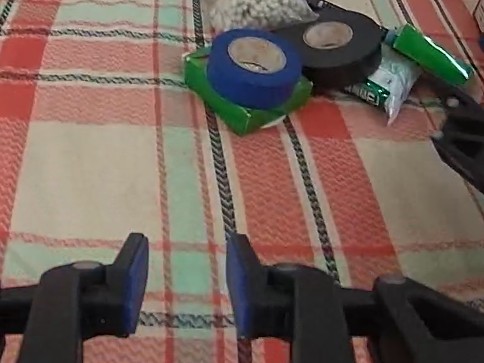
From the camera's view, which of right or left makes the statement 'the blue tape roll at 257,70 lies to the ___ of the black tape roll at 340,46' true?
left

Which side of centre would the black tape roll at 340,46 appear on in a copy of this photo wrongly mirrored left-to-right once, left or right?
left

